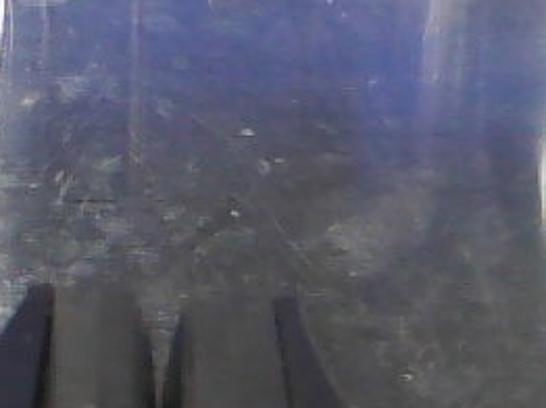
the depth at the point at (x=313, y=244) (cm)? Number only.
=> 35
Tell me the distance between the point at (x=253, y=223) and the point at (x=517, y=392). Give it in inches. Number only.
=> 4
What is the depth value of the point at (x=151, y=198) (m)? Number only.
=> 0.36
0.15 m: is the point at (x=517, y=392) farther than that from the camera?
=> Yes.
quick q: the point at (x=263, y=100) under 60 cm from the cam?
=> Yes.
